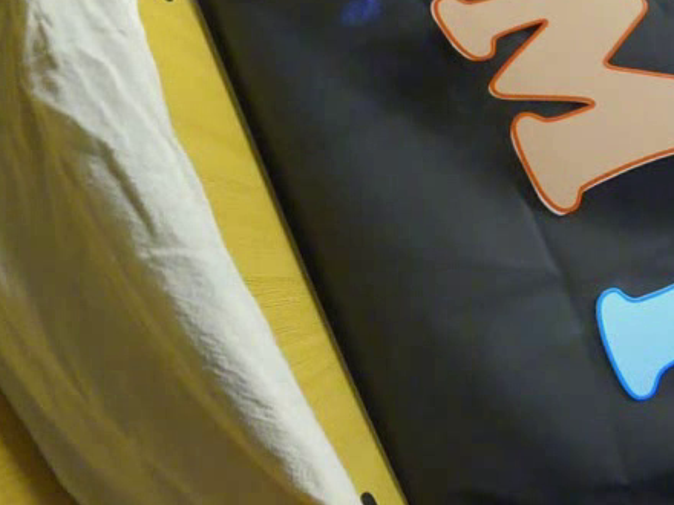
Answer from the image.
Distance of the spot at column 241, row 28 from the lens, in cm? Answer in JSON. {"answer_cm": 69.6}
What is the range offset of the spot at column 319, row 71 behind the spot at column 3, row 273, in cm? Answer in JSON. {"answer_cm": 53.7}
camera to the spot at column 144, row 467 longer than camera to the spot at column 313, row 83? Answer in JSON. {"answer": false}
